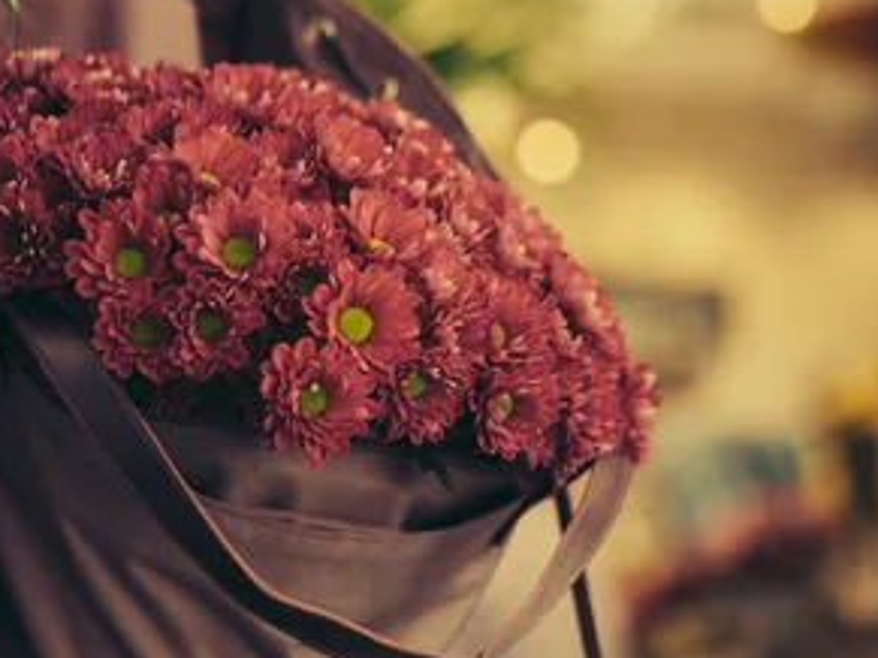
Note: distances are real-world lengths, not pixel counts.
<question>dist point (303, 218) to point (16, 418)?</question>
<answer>It's about 0.5 ft.</answer>
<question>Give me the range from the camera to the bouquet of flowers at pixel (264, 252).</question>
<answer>The bouquet of flowers at pixel (264, 252) sits about 3.9 ft away.</answer>
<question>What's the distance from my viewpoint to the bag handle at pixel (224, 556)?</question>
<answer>Around 3.8 ft.</answer>
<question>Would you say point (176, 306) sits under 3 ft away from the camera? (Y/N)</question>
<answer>N</answer>
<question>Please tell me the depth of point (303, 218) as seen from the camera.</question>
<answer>Estimated at 4.0 ft.</answer>
